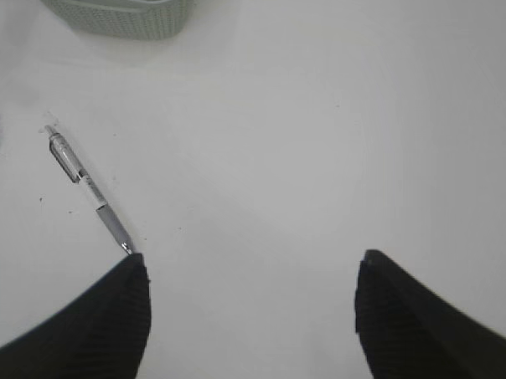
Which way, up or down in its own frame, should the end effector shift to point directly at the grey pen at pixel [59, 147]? down
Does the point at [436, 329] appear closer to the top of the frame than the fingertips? no
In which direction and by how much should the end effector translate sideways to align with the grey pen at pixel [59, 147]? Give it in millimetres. 176 mm left
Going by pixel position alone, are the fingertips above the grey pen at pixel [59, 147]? no
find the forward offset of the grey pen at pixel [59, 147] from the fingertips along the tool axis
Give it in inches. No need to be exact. about 11 in
